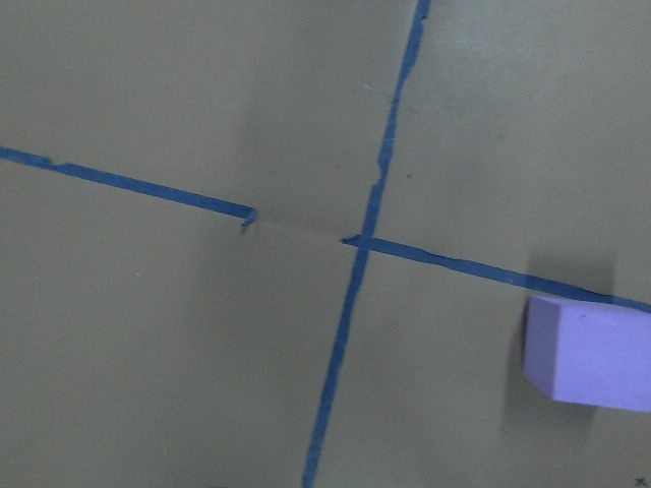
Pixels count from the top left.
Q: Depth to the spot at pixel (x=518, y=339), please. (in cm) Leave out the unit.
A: 35.3
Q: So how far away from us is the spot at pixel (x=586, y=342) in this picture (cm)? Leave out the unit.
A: 29.0
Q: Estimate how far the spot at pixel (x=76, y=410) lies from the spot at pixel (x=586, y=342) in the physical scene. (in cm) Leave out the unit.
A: 38.5
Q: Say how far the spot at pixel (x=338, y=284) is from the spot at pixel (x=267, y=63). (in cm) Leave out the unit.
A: 18.3
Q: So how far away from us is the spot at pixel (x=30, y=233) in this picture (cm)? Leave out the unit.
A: 39.2
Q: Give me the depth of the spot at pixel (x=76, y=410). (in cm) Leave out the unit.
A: 38.4
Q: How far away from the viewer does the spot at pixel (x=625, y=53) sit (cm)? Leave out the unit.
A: 34.8
